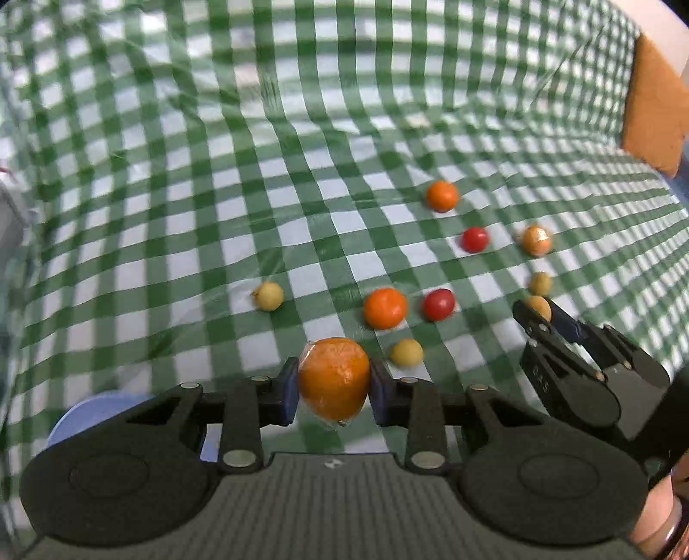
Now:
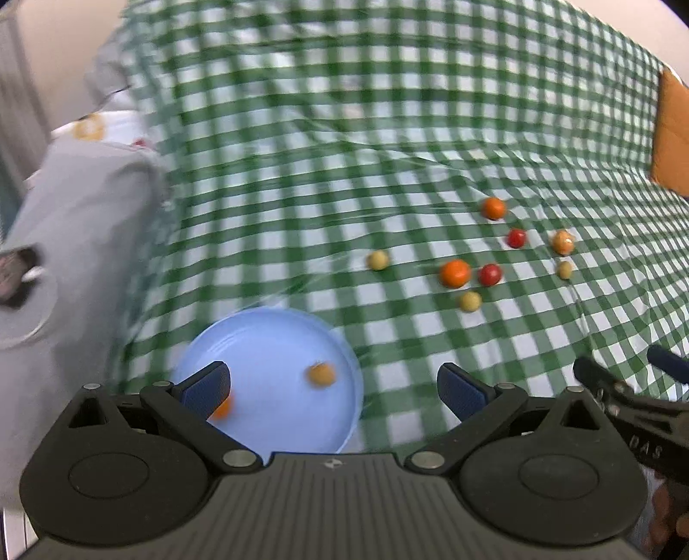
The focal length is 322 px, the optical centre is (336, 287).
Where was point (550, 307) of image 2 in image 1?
[522, 339]
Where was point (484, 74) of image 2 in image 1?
[428, 20]
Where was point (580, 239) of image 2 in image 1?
[556, 232]
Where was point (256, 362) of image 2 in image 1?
hidden
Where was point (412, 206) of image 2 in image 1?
[323, 201]
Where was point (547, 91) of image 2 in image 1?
[508, 44]
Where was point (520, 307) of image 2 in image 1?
[482, 347]
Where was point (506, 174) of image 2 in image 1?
[456, 146]
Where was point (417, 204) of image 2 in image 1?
[331, 197]
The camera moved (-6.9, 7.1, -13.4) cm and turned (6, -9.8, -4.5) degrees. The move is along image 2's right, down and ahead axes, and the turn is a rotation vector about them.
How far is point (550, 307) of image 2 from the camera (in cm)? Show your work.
In image 1: (522, 339)
Lens distortion: too large to triangulate
Depth ≈ 37.3 cm
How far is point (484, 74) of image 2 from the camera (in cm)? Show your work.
In image 1: (428, 20)
Lens distortion: too large to triangulate
Depth ≈ 50.0 cm
